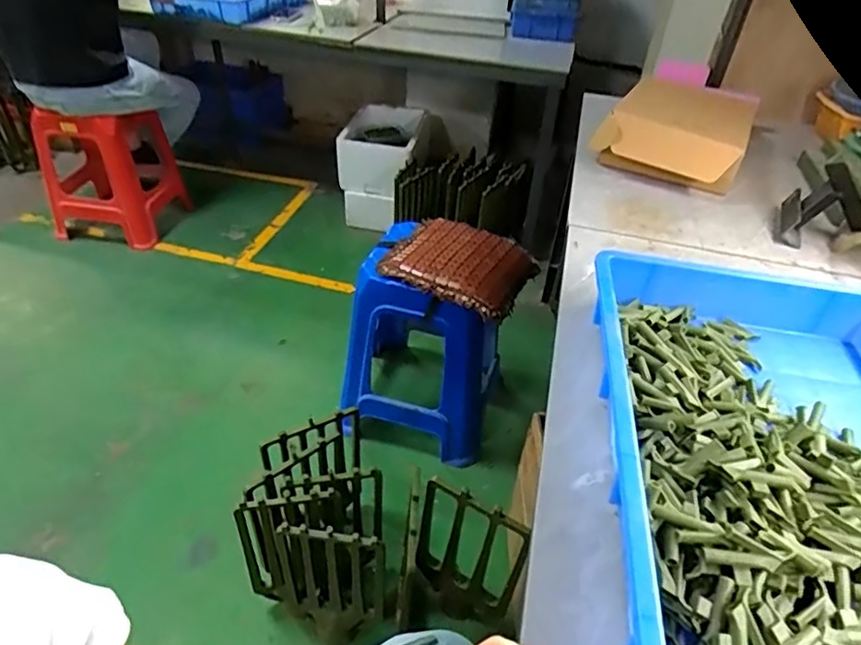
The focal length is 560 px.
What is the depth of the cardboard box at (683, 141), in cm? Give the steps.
Edge pixels: (605, 116), (745, 152)
Real size ≈ 30.6 cm
Size in the image = √((745 - 605)² + (152 - 116)²) = 145 px
Distance = focal length × real size / size in the image = 560 × 30.6 / 145 = 118.2 cm
